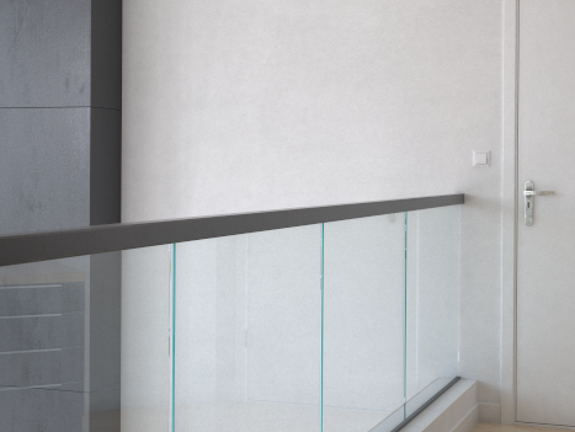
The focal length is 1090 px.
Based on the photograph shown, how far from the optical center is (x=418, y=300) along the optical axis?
178 inches

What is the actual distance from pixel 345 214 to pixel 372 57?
6.71 feet

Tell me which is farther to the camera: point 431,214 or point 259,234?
point 431,214

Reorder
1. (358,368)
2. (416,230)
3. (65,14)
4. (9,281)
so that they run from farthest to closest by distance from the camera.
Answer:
(65,14) > (416,230) > (358,368) > (9,281)

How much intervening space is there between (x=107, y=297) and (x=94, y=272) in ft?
0.25

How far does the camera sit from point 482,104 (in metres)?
5.21

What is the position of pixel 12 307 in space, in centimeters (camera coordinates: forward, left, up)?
(190, 47, -16)

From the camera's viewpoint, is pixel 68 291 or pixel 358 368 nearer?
pixel 68 291

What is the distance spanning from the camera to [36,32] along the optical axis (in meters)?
5.72

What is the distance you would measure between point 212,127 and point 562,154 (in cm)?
181

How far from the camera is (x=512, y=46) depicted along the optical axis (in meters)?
5.14

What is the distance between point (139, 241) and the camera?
2260 mm

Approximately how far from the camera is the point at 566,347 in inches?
201

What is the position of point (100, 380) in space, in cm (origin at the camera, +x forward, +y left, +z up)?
(217, 37, -32)

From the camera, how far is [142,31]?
586cm

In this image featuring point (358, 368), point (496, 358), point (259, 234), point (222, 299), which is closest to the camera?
point (222, 299)

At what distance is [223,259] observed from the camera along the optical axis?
2.70 meters

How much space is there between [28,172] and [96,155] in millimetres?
383

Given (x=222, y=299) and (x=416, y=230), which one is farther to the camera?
(x=416, y=230)

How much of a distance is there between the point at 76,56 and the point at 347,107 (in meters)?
1.43

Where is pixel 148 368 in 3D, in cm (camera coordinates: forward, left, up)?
(236, 30, -32)

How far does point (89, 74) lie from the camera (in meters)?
5.62

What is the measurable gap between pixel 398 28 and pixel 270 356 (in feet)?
9.01
